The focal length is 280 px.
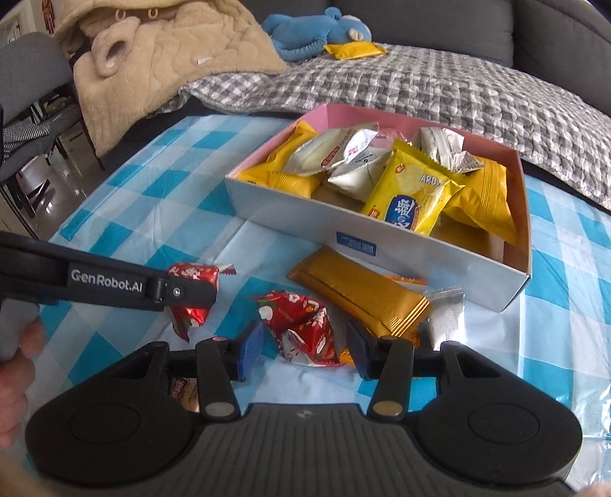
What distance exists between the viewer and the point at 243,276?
226 mm

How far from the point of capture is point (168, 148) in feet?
1.33

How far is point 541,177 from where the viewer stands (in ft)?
0.89

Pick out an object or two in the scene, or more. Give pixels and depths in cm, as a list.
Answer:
- small silver packet [445,313]: 15.7 cm
- grey checked blanket [420,84]: 33.5 cm
- blue plush toy [313,34]: 53.8 cm
- pink-lined white box [401,244]: 18.3 cm
- gold packet [363,294]: 17.2 cm
- stray yellow packet [353,50]: 47.9 cm

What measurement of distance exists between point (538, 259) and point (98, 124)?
3.001ft

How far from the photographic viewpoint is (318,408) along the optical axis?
5.7 centimetres

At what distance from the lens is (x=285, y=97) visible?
0.40m

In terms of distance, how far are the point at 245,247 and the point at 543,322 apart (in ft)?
0.85

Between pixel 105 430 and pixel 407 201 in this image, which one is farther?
pixel 407 201

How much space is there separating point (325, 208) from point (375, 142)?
0.338 feet

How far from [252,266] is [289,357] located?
0.302ft

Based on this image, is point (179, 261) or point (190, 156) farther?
point (190, 156)

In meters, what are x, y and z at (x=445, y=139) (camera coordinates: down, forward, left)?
(-0.108, 0.215, -0.127)

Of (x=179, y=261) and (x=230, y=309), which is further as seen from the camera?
(x=179, y=261)

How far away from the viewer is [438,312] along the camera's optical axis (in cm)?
15.7

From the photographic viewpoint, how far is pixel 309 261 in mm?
213

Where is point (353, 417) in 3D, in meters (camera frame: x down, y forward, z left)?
(0.034, 0.054, -0.011)

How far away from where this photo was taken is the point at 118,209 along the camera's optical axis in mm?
317
